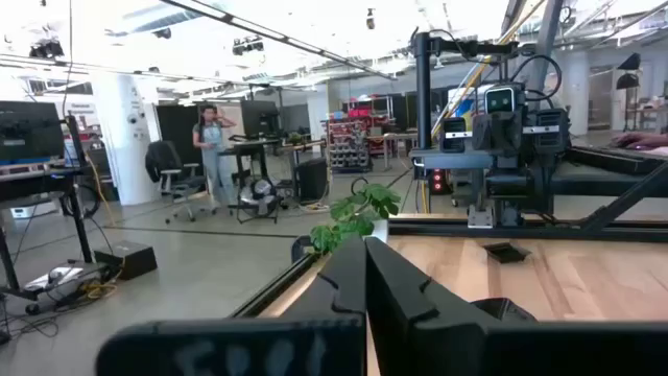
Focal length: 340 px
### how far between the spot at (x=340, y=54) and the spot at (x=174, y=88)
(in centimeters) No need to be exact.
226cm

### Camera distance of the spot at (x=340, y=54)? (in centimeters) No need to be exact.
457cm

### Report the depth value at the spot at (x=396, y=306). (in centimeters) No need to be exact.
7cm

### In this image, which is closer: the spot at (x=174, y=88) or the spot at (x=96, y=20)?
The spot at (x=96, y=20)

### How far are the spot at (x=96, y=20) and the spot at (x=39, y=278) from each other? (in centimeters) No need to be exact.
270cm

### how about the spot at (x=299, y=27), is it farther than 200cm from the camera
Yes

